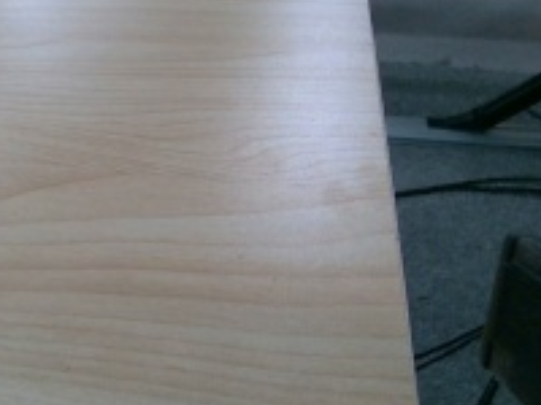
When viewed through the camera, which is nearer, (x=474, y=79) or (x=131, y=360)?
(x=131, y=360)

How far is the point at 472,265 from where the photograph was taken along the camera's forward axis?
3.576 feet

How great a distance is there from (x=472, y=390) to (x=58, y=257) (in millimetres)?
846

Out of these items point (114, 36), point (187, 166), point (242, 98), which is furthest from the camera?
point (114, 36)

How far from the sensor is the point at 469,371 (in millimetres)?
923

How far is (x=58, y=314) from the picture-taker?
0.152 m

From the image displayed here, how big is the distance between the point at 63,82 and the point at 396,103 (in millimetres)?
1285

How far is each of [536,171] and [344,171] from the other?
3.938ft

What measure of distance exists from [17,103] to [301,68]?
0.121m

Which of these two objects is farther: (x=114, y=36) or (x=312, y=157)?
(x=114, y=36)

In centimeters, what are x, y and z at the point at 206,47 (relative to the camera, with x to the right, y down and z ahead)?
(-3.0, -7.2, 27.4)

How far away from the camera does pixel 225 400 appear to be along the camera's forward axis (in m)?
0.138

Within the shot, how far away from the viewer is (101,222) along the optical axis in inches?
7.10

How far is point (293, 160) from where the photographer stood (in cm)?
21.1

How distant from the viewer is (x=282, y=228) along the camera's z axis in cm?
18.5

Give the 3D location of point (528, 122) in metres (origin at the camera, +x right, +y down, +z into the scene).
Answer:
(0.551, -0.174, 1.435)

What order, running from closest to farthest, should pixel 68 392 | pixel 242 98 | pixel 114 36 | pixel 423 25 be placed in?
pixel 68 392, pixel 242 98, pixel 114 36, pixel 423 25

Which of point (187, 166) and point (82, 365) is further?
point (187, 166)

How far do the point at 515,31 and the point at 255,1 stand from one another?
1.650 meters

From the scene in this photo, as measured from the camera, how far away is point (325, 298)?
16.5 cm

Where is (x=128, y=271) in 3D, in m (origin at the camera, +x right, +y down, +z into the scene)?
(-0.041, 0.020, 0.166)

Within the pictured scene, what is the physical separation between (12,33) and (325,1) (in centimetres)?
16.1

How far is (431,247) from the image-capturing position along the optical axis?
111.7 centimetres
